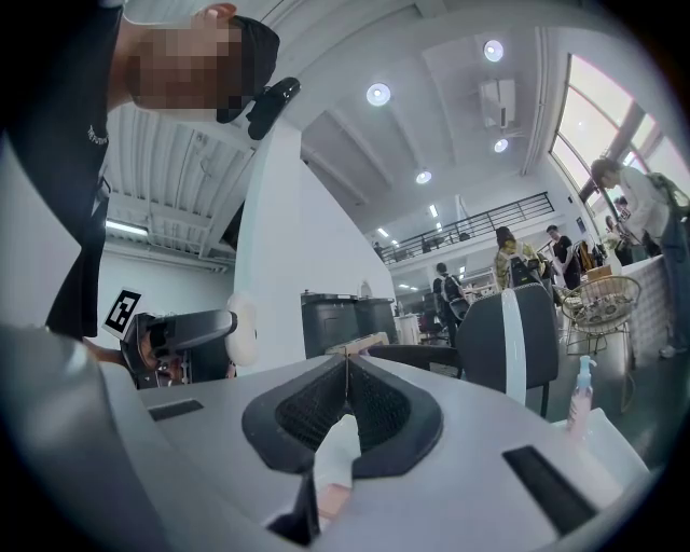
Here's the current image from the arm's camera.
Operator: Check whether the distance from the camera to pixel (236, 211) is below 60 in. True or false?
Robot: false
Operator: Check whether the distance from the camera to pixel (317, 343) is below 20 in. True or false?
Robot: false
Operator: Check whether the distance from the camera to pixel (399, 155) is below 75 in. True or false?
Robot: false
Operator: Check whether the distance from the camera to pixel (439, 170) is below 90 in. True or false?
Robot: false
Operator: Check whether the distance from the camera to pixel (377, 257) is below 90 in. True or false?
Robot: false
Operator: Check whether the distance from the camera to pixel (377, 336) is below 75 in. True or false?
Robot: true
